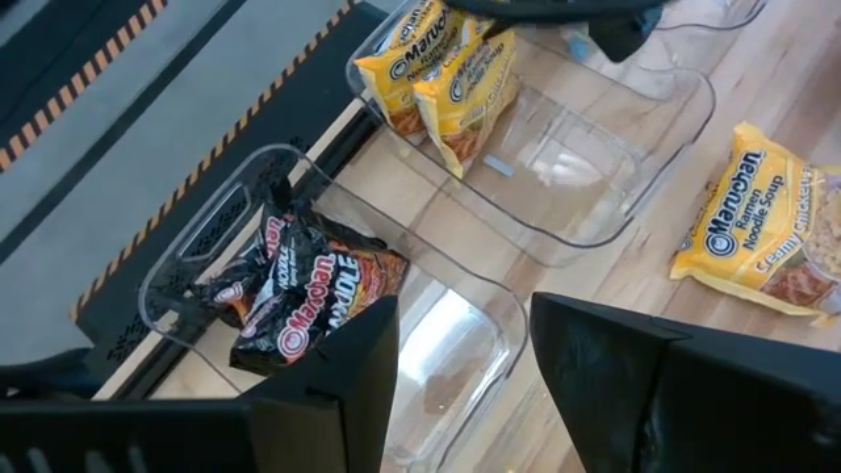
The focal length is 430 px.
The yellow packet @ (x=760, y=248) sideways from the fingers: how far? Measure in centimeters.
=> 25.9 cm right
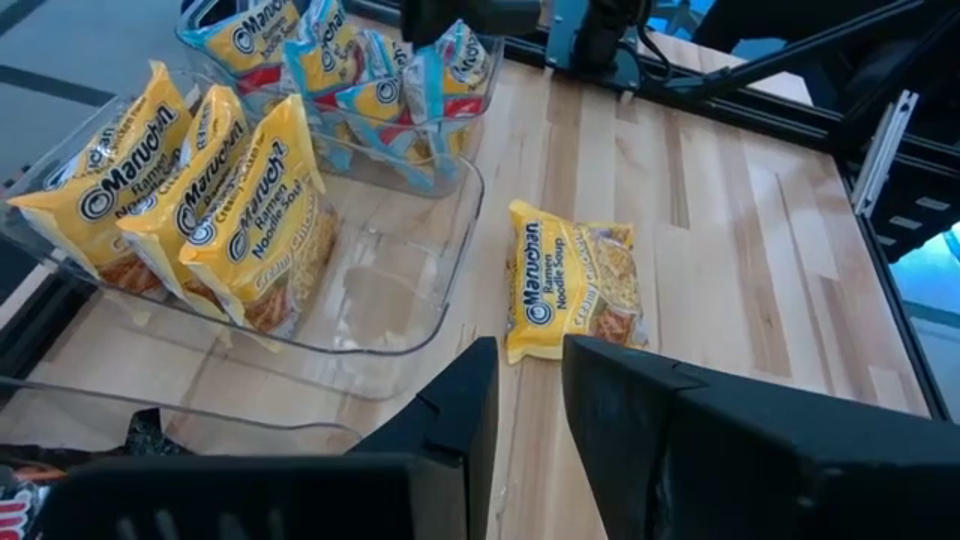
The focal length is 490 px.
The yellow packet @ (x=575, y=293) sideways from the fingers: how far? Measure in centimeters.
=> 6.5 cm right
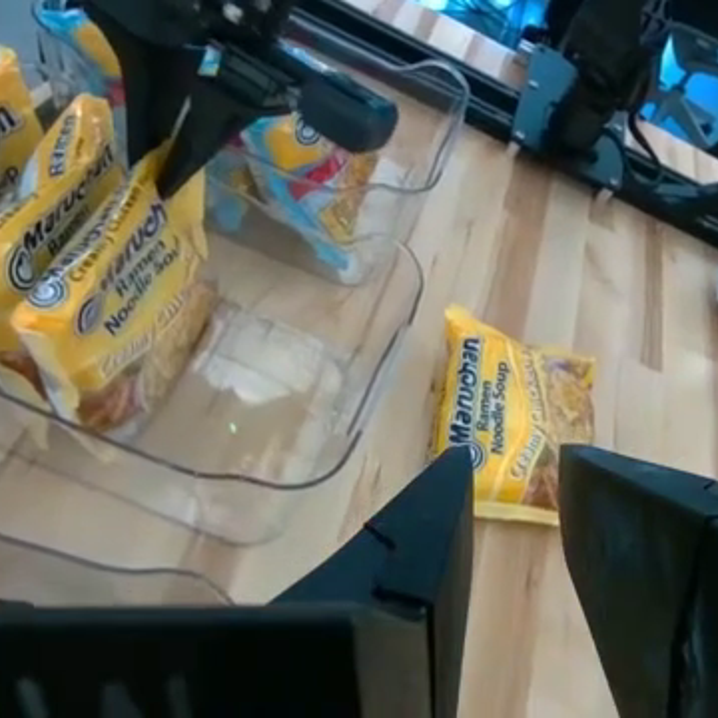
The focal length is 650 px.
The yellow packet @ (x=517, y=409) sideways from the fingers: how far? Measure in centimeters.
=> 3.1 cm right
